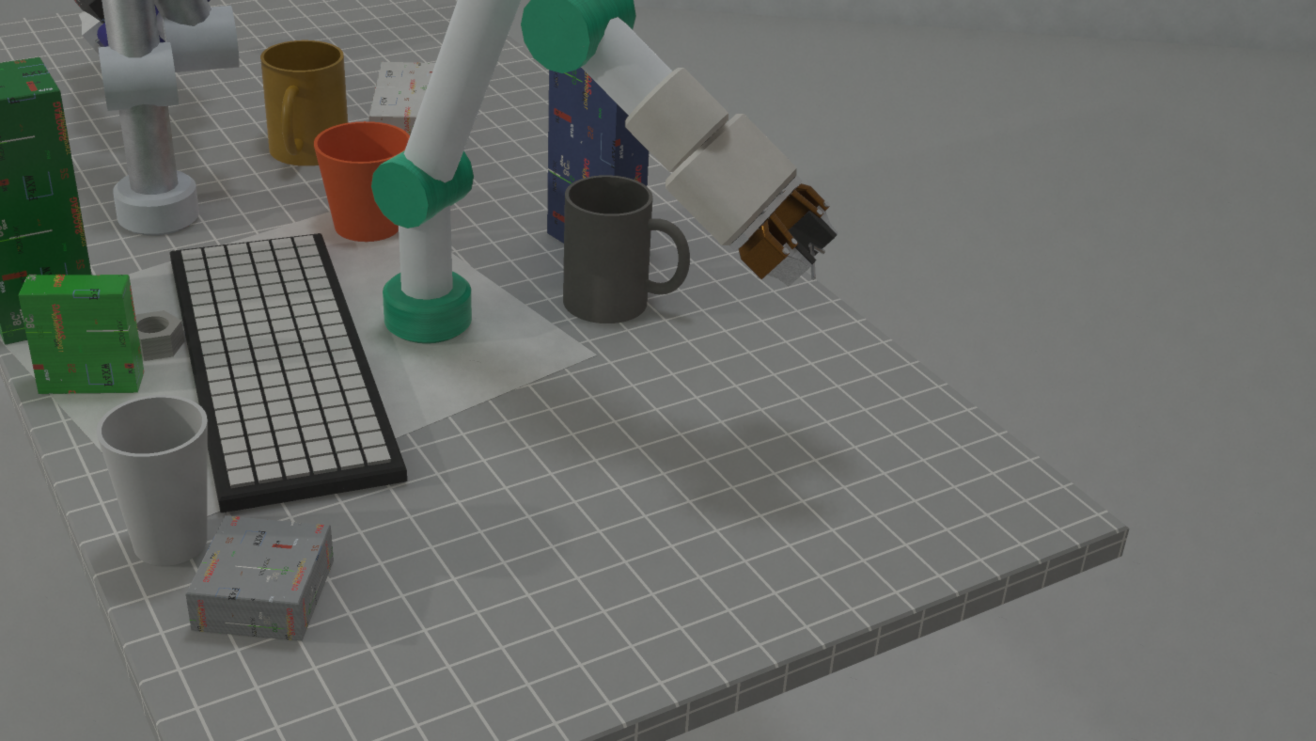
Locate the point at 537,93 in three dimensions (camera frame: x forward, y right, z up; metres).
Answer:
(1.708, -0.130, 0.298)

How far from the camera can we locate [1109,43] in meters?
3.81

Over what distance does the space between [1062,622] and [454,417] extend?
1150 mm

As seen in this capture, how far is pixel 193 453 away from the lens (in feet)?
3.30

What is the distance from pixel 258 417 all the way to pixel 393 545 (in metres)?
0.17

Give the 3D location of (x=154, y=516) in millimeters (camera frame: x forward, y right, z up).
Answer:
(1017, -322, -94)

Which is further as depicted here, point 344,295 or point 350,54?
point 350,54

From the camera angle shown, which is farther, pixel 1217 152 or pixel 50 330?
pixel 1217 152

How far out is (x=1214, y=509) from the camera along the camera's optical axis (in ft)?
7.54

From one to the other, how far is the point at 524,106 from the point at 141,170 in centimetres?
43.8

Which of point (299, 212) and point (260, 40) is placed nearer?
point (299, 212)

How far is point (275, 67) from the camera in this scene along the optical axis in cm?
154.4

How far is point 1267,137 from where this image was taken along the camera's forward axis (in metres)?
3.40

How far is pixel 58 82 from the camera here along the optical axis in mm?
1673

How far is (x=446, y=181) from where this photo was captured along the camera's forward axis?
48.16 inches

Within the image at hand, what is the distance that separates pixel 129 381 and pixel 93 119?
19.95 inches

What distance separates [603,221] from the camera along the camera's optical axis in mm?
1272

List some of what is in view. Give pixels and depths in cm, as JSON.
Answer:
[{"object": "mug", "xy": [613, 249], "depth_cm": 128.7}]
